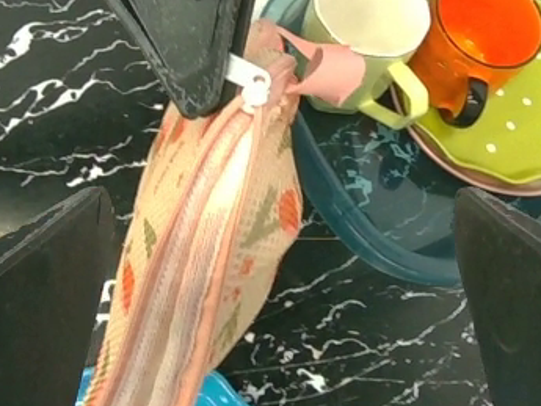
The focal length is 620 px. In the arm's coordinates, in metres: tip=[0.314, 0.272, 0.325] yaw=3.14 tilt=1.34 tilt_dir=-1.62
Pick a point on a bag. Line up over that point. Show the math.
Bag: at (201, 268)
Spot straight below the gripper: (247, 250)
Gap right in the image ≈ -0.014 m
Gap up in the image ≈ -0.008 m
Image right, in the arm's axes = (cos(yaw), sin(yaw)) = (cos(3.14), sin(3.14)) = (-1.000, 0.002)
Image up, in the arm's axes = (-sin(yaw), cos(yaw)) = (-0.002, -1.000)
Move = gap right × image right + gap up × image up = -0.014 × (-1.000, 0.002) + (-0.008) × (-0.002, -1.000) = (0.014, 0.008) m
Target = tip + move = (0.314, 0.272) + (0.014, 0.008) = (0.328, 0.280) m
Distance to move = √(0.014² + 0.008²) = 0.016 m
Lined up already (within 0.02 m)? 0.016 < 0.02, so yes
